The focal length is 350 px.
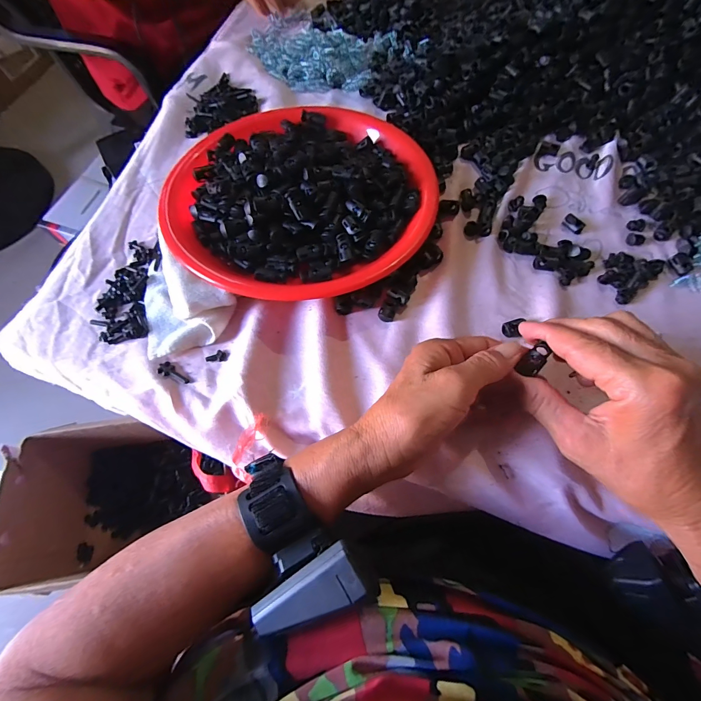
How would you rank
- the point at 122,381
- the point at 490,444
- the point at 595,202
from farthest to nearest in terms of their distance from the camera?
the point at 595,202
the point at 122,381
the point at 490,444

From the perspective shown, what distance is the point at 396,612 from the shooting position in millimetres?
219

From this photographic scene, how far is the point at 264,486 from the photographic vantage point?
8.29 inches

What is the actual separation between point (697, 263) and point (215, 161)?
1.567ft

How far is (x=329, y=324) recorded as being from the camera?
311 millimetres

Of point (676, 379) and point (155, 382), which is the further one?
point (155, 382)

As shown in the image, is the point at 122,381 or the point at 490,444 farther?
the point at 122,381

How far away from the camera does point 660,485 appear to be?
0.632 feet

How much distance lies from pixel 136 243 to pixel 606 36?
1.787ft

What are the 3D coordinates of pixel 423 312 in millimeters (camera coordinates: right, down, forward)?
(66, -35, 321)

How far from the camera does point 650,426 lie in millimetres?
188

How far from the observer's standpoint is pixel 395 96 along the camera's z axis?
0.418 meters

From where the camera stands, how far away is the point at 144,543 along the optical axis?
21.4 cm

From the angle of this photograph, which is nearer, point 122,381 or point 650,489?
point 650,489

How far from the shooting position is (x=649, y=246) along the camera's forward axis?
342 millimetres

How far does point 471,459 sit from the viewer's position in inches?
10.55

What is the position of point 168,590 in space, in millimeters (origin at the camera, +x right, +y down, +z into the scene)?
(-101, 133, 195)

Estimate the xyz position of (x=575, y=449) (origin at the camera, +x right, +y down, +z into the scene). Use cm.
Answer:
(13.7, 6.0, 21.5)

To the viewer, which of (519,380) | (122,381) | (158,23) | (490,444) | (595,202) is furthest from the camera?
(158,23)

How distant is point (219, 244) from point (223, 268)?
2.6cm

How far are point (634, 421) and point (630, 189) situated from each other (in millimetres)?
291

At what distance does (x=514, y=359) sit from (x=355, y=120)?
31.4cm

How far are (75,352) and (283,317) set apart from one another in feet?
0.600
